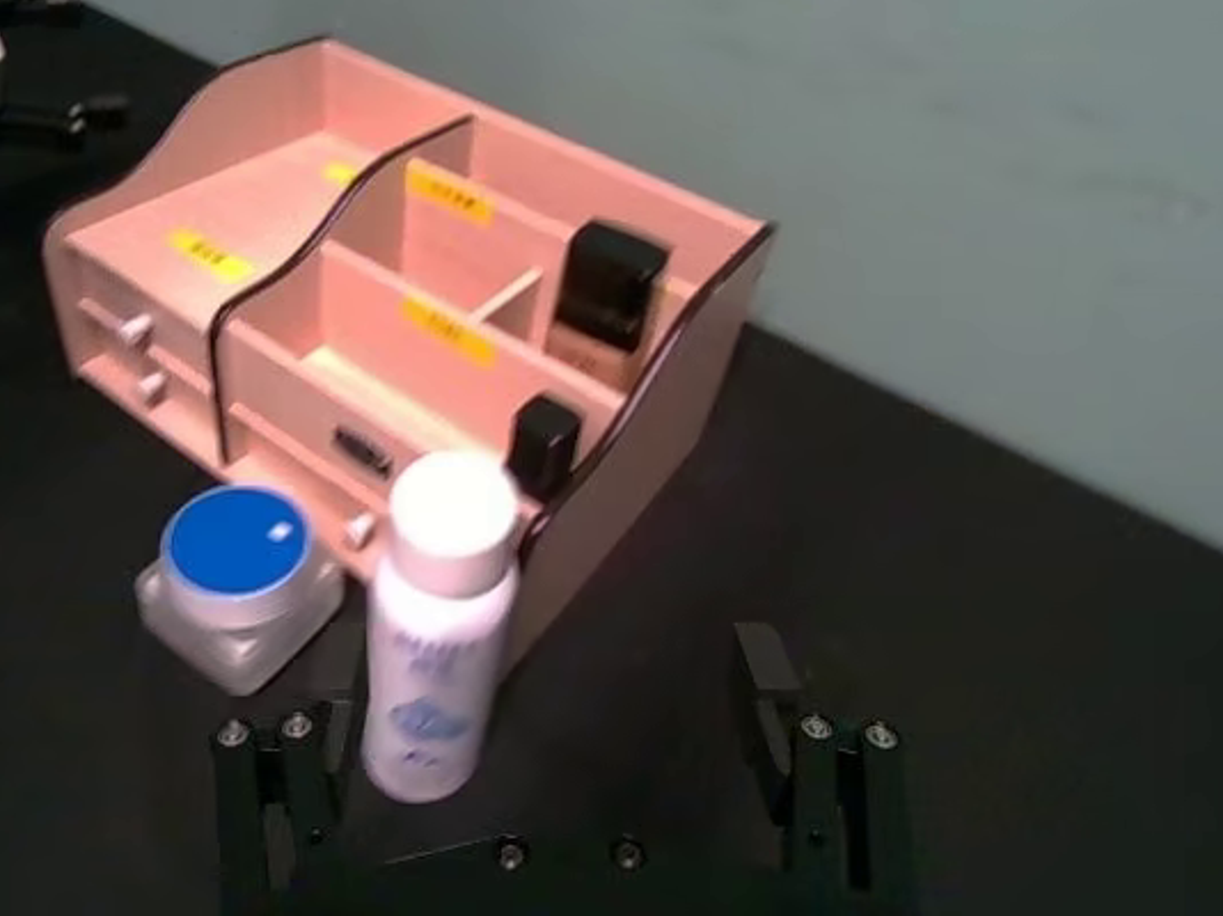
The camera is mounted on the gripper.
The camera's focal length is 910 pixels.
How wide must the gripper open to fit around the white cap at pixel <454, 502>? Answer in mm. Around 34 mm, I'd say.
